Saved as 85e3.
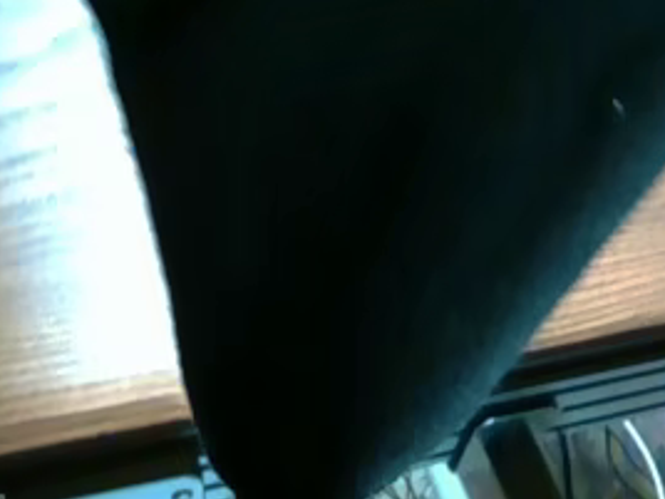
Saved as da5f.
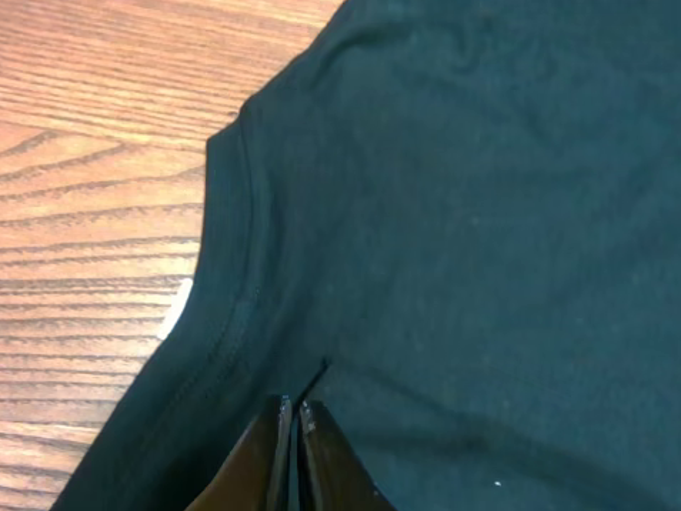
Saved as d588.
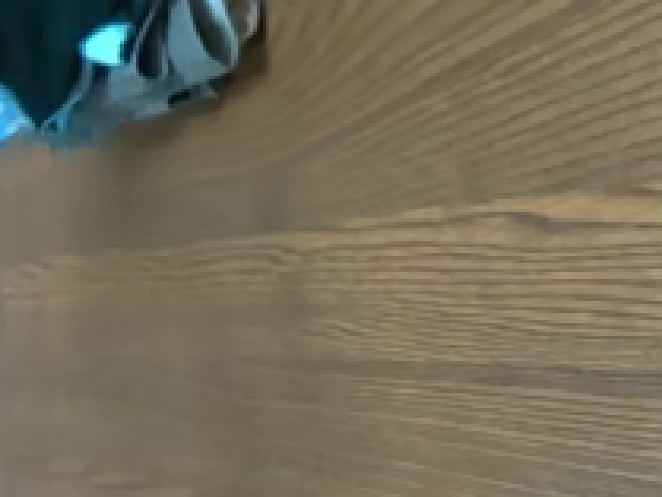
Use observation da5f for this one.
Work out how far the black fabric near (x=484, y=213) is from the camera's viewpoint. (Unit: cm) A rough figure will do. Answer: 23 cm
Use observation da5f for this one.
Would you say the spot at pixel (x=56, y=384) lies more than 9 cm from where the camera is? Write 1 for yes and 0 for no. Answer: 1
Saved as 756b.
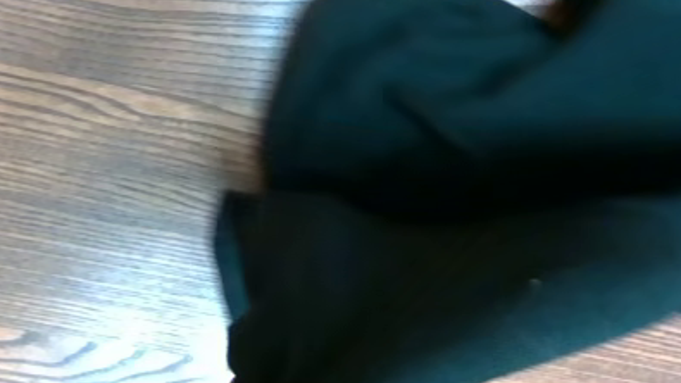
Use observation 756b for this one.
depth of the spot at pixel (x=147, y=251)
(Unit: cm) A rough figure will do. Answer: 32 cm
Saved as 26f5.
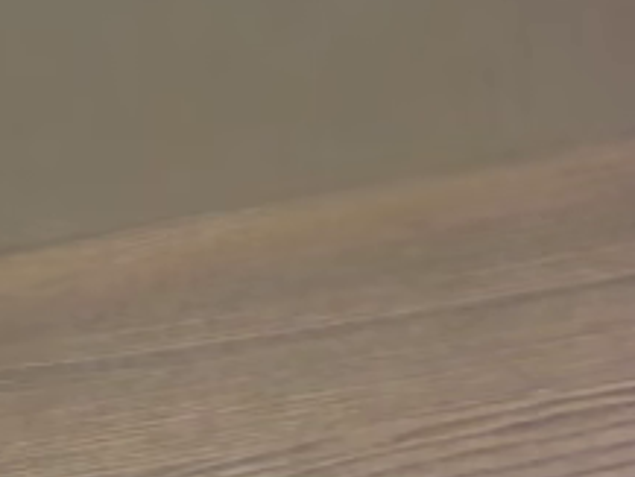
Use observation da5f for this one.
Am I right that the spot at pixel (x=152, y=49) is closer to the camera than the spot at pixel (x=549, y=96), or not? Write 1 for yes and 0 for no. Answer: 1
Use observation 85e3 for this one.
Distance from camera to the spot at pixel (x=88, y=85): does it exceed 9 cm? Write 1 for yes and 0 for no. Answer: 1
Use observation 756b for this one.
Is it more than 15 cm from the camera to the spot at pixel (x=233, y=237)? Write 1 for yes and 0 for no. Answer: 1
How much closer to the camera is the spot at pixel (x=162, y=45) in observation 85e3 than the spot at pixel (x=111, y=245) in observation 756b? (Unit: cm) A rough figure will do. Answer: 13 cm
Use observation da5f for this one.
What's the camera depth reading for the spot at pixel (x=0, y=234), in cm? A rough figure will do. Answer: 18 cm
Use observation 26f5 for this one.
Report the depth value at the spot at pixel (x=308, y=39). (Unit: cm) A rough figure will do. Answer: 60 cm
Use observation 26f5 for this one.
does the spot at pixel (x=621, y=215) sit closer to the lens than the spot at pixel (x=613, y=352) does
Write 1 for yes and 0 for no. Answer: 0
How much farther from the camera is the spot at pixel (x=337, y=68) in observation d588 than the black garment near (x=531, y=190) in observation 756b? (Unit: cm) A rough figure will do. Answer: 20 cm
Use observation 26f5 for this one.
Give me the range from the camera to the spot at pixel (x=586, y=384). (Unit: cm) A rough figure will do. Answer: 43 cm
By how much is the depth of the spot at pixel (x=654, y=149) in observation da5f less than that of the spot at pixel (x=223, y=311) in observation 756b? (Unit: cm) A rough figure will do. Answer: 8 cm
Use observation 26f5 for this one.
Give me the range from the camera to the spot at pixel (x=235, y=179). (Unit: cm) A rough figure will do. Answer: 63 cm
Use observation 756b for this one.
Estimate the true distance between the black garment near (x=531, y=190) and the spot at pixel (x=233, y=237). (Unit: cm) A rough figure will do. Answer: 18 cm
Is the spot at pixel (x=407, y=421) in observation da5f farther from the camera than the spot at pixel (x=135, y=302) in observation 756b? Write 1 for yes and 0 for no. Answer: 0
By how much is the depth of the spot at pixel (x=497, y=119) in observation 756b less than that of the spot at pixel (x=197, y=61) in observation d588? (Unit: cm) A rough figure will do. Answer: 26 cm
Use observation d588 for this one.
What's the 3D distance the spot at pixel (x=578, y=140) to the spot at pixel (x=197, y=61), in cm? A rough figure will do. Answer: 26 cm
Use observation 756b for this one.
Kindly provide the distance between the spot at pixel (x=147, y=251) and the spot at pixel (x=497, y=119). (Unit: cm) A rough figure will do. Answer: 22 cm
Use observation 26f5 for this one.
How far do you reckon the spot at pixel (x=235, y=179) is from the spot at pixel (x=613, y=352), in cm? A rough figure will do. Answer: 26 cm
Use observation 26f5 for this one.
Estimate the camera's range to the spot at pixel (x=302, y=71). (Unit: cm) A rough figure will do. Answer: 61 cm
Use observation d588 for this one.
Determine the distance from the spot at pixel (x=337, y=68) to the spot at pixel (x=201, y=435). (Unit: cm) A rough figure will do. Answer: 28 cm
